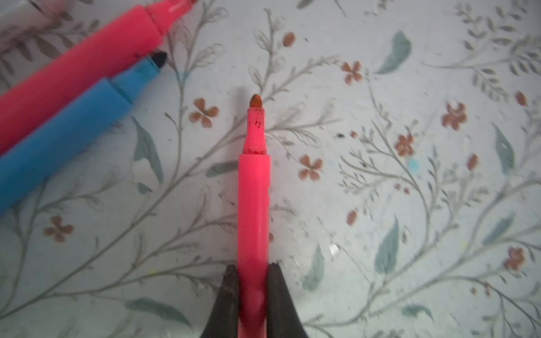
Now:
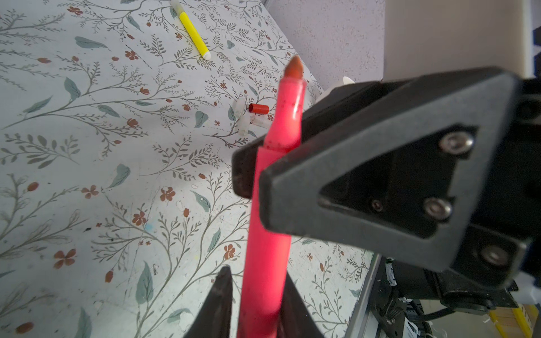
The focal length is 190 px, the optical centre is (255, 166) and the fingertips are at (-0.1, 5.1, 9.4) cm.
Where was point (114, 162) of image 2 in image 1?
[393, 26]
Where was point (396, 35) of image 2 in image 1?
out of view
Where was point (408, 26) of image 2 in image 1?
out of view
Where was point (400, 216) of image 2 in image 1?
out of view
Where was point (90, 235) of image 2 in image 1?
[340, 147]
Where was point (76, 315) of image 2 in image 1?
[311, 250]
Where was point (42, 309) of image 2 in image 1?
[283, 224]
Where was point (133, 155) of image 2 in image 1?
[424, 18]
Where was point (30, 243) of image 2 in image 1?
[279, 130]
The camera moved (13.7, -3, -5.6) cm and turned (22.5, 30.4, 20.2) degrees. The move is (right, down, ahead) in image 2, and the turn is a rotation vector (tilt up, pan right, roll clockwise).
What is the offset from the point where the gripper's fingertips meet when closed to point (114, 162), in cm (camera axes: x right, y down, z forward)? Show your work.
In image 1: (393, 26)
Lens distortion: small
Corrected for the turn = (393, 26) rotated by (-22.5, -30.4, -20.2) degrees = (236, 118)
Shift in x = 236 - 114 = 122 px
Pixels from centre = 236 - 255 = -19 px
Depth = (focal length * move right - pixels from centre * move ahead) / shift = (190 * 13.7 - (-19) * (-5.6)) / 122 = (2603 - 106.4) / 122 = 2496.6 / 122 = 20.5 cm
Right of the camera = (x - centre x) * depth / focal length = (114 - 255) * 20.5 / 190 = -15.2 cm
Down from the camera = (y - centre y) * depth / focal length = (162 - 166) * 20.5 / 190 = -0.4 cm
From the fingertips = (right, down, depth) - fingertips = (-15.2, -0.4, 20.5) - (-0.1, 5.1, 9.4) = (-15.1, -5.5, 11.1) cm
Between the fingers? no
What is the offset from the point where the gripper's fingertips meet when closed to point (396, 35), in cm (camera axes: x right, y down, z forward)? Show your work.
In image 1: out of view, so can't triangulate
Estimated depth: about 9.4 cm
Right of the camera: about 7.0 cm
Down from the camera: about -6.1 cm
From the fingertips = (right, down, depth) - fingertips = (7.0, -6.1, 9.4) - (-0.1, 5.1, 9.4) = (7.1, -11.2, 0.0) cm
Between the fingers? no
